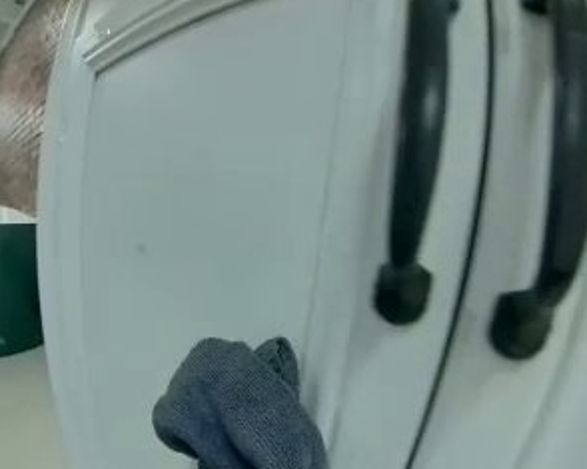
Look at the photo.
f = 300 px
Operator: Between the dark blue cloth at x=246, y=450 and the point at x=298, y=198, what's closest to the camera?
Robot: the dark blue cloth at x=246, y=450
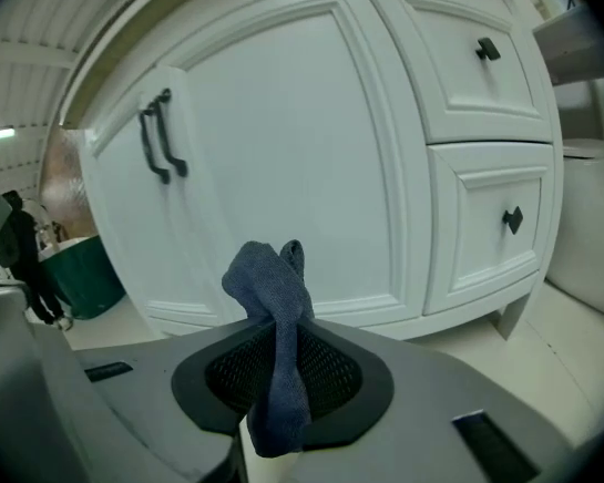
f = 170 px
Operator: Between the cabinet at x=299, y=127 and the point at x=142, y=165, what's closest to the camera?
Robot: the cabinet at x=299, y=127
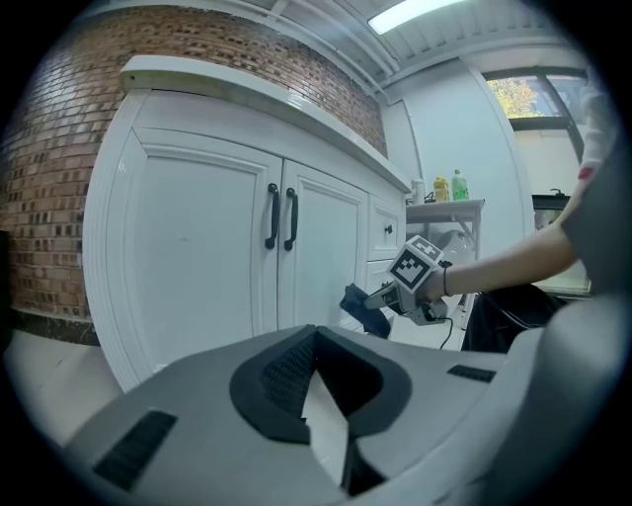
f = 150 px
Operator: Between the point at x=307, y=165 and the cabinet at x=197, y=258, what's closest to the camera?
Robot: the cabinet at x=197, y=258
